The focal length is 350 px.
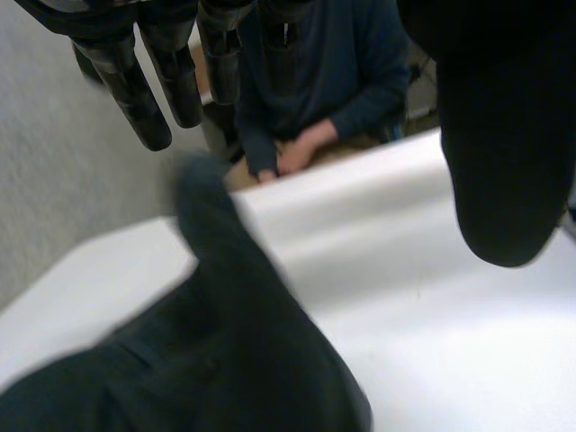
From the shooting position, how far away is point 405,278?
418 mm

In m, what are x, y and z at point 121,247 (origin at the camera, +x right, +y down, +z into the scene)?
(-0.363, 0.063, 0.762)

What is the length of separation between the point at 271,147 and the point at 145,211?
48.2 centimetres

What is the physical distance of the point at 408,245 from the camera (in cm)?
46.5

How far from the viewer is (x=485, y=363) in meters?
0.301

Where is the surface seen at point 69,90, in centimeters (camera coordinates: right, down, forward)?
(-61.7, -36.3, 98.6)

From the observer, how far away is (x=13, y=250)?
2.447 ft

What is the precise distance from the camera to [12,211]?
0.762 metres

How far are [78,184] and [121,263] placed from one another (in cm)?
38.8

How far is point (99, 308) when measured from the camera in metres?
0.564

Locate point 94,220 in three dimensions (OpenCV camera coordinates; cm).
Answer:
(-53.1, 0.5, 95.7)

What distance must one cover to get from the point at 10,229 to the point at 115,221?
293 millimetres

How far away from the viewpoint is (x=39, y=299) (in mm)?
687

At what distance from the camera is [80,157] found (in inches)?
38.10

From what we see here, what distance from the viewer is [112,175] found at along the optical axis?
1065 mm

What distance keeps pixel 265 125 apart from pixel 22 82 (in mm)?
608

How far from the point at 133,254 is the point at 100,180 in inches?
16.98

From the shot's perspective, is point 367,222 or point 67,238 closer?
point 367,222

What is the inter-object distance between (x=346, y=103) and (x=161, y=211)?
0.723m

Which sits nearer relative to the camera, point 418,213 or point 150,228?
point 418,213

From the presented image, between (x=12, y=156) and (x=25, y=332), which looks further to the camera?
(x=12, y=156)
